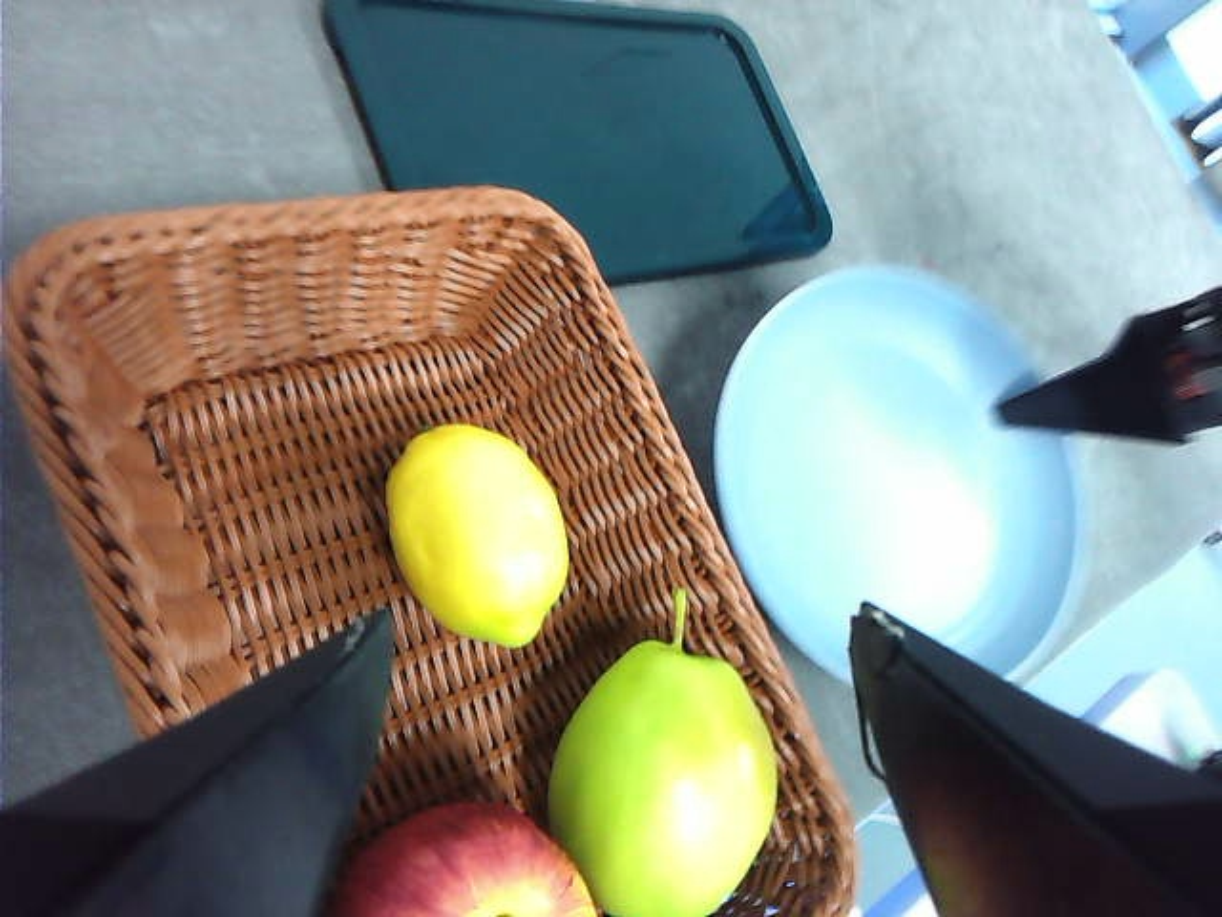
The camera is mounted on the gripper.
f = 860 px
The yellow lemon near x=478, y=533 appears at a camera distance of 277 millimetres.
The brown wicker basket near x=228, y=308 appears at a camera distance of 290 millimetres.
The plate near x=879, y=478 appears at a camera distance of 473 millimetres.
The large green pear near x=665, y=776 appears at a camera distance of 265 millimetres.
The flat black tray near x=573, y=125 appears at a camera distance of 441 millimetres.
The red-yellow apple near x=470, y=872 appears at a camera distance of 228 millimetres.
